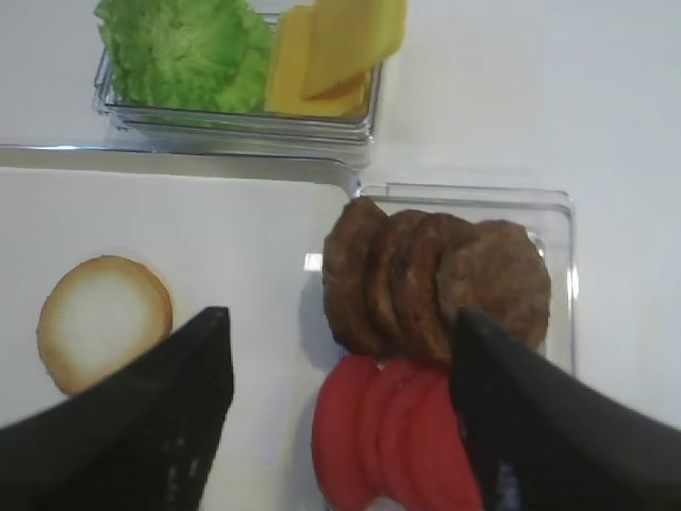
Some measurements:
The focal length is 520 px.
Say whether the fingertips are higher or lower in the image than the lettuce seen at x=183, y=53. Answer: lower
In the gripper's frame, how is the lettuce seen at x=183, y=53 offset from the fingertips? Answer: 0.118 m to the left, 0.053 m up, 0.313 m forward
